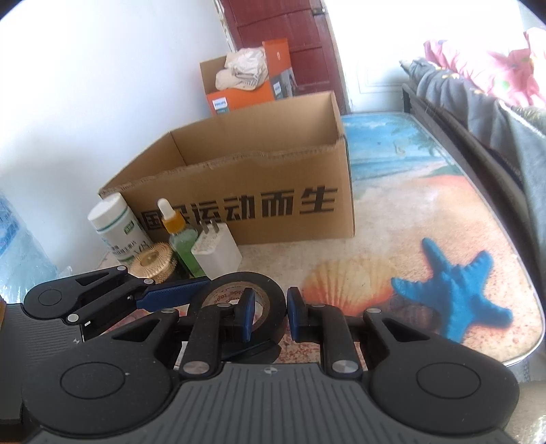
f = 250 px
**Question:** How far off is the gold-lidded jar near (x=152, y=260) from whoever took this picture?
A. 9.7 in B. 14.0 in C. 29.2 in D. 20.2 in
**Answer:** A

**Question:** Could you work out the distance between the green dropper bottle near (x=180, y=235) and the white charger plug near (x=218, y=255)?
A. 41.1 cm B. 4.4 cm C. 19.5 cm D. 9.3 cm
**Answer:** B

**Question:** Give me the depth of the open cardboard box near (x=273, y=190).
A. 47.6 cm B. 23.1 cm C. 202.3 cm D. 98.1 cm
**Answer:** B

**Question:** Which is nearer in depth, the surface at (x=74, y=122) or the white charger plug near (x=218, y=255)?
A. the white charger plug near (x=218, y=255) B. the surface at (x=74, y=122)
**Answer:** A

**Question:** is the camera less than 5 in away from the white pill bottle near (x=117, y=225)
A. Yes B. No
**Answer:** B

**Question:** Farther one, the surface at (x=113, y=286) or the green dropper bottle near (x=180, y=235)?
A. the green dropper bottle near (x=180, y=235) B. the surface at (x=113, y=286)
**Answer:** A

